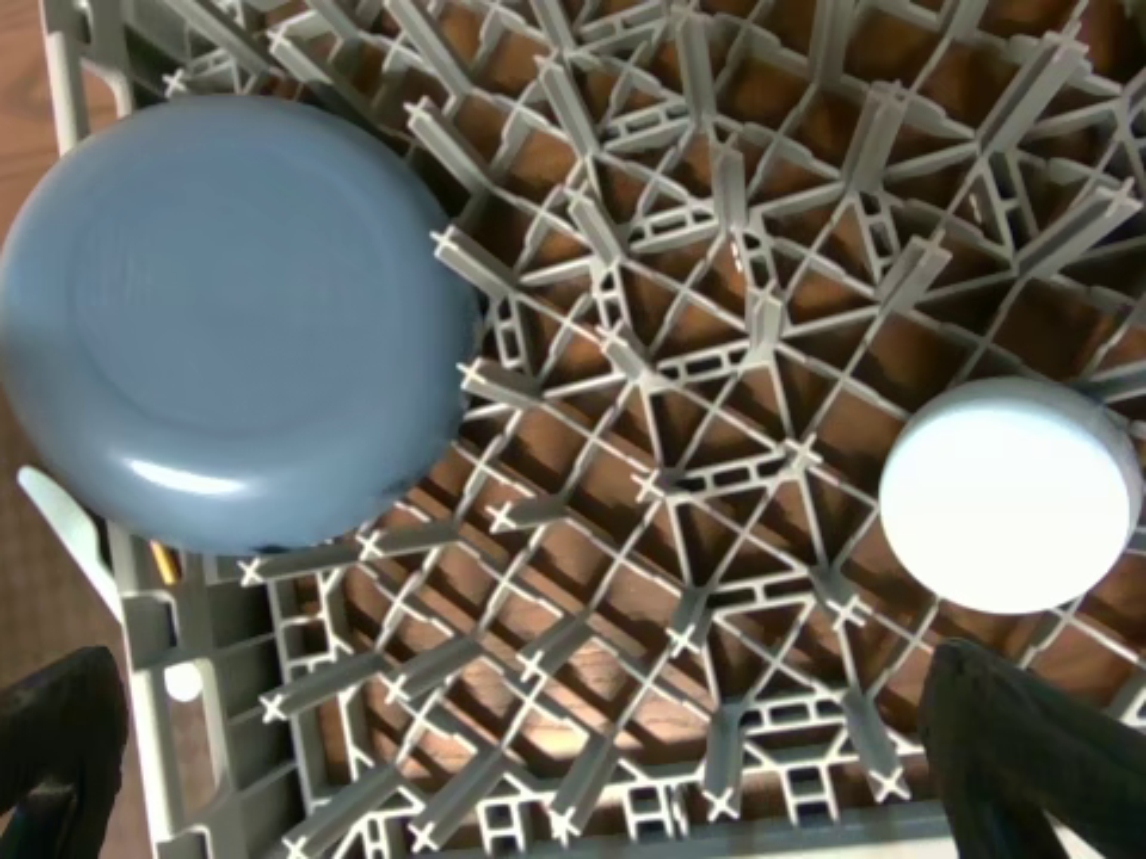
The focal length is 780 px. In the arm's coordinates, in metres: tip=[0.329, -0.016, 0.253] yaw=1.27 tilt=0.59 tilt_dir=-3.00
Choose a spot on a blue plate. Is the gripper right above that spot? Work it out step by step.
Blue plate: pixel (235, 313)
Where the gripper would land: (691, 564)
Gap right in the image ~ -0.161 m
Gap up in the image ~ 0.096 m
Image right, in the arm's axes = (cos(yaw), sin(yaw)) = (cos(1.27), sin(1.27)) = (0.296, 0.955)
Image up, in the arm's axes = (-sin(yaw), cos(yaw)) = (-0.955, 0.296)
Move = gap right * image right + gap up * image up = -0.161 * (0.296, 0.955) + 0.096 * (-0.955, 0.296) = (-0.139, -0.125) m
New position = tip + move = (0.329, -0.016) + (-0.139, -0.125) = (0.190, -0.141) m
Length of the move = sqrt((-0.139)**2 + (-0.125)**2) = 0.187 m
Lined up (within 0.02 m)? 0.187 >= 0.02, so no
